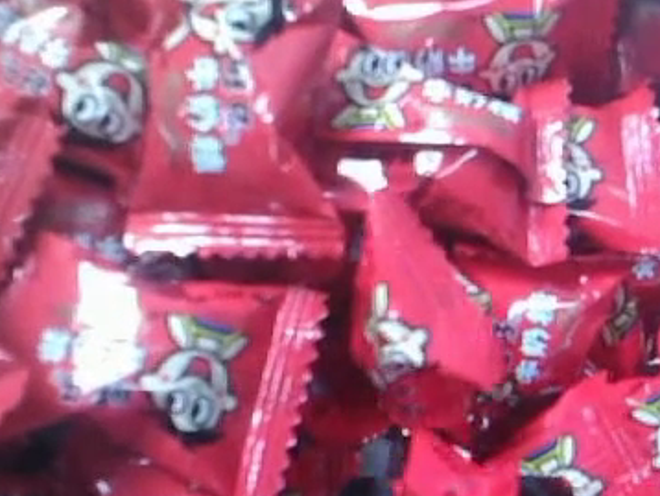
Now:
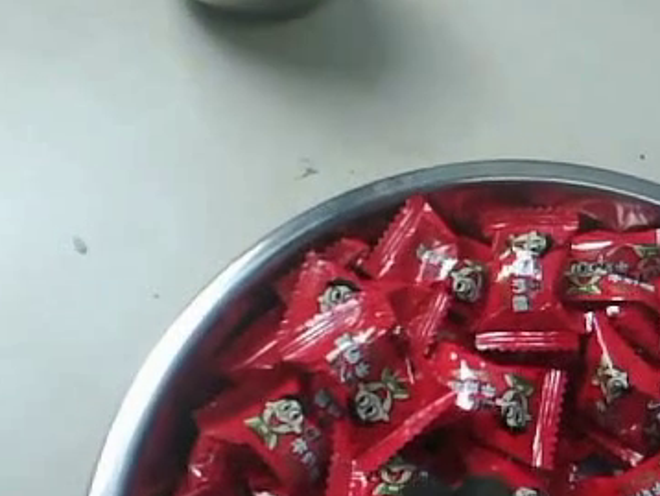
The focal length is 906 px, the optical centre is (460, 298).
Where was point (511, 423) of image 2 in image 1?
[182, 424]
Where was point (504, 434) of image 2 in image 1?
[172, 443]
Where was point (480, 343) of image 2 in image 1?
[133, 238]
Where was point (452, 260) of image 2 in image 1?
[65, 46]
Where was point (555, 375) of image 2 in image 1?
[303, 303]
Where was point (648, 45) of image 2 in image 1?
out of view
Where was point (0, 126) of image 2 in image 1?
out of view
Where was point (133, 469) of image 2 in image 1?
out of view
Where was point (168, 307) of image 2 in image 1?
out of view
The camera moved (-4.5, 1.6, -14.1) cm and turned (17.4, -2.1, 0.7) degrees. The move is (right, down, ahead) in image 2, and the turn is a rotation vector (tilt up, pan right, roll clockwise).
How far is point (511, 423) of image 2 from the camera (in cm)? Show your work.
Match in image 1: (182, 424)
Lens distortion: small
Without the rotation = (182, 424) rotated by (-17.4, 2.1, -0.7) degrees = (197, 727)
Disparity in x = 197 − 511 = -314 px
Pixels from centre = 197 − 460 = -263 px
Depth = (focal length × move right − pixels from centre × move ahead) / disparity = (906 × (-4.5) − (-263) × (-14.1)) / (-314) = (-4077 − 3708.3) / (-314) = -7785.3 / (-314) = 24.8 cm
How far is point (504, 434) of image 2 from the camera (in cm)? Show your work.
Match in image 1: (172, 443)
Lens distortion: small
Without the rotation = (172, 443) rotated by (-17.4, 2.1, -0.7) degrees = (185, 750)
Disparity in x = 185 − 504 = -319 px
Pixels from centre = 185 − 460 = -275 px
Depth = (focal length × move right − pixels from centre × move ahead) / disparity = (906 × (-4.5) − (-275) × (-14.1)) / (-319) = (-4077 − 3877.5) / (-319) = -7954.5 / (-319) = 24.9 cm
